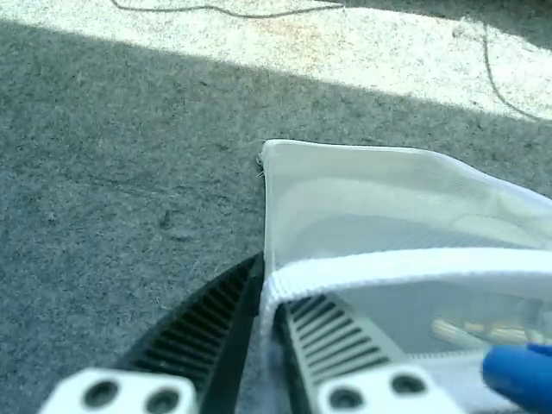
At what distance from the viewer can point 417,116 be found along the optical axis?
0.304 m

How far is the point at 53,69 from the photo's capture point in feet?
1.031

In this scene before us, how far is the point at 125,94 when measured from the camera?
0.310 m

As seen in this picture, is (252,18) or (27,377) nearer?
(27,377)

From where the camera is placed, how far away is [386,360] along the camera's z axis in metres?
0.081

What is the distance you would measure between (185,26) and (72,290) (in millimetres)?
224

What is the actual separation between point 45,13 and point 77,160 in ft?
0.445

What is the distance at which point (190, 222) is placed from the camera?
0.947 feet

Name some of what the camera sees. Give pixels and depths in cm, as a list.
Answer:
- pouch [387, 198]: 27.6 cm

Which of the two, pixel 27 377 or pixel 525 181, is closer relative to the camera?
pixel 27 377

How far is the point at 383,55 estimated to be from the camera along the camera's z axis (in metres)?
0.314

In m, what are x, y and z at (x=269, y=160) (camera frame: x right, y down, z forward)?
(-0.005, -0.036, 0.295)

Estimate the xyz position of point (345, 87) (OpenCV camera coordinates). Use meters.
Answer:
(0.055, -0.096, 0.309)

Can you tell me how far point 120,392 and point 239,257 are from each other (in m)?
0.212

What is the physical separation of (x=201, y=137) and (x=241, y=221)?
7.3cm

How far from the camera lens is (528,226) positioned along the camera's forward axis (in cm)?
27.9

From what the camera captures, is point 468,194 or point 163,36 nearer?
point 468,194

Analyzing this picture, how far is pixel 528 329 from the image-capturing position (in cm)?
25.7
